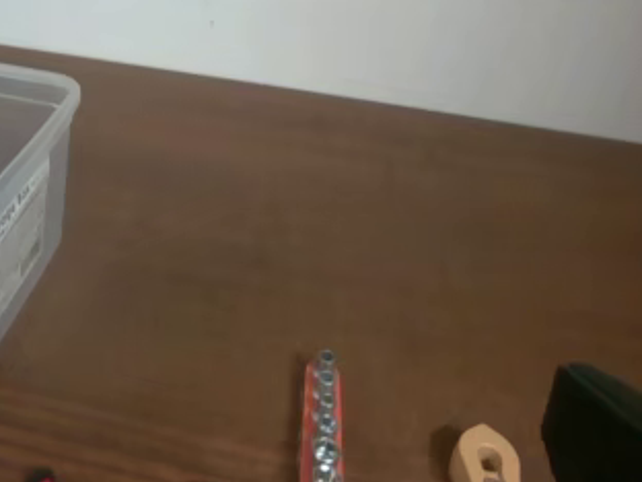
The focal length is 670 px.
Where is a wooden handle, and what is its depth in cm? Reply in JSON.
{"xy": [484, 462], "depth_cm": 28.4}
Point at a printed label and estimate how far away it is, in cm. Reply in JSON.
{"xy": [9, 248], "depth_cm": 28.4}
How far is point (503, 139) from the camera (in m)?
0.587
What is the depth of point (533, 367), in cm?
34.8
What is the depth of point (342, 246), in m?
0.422
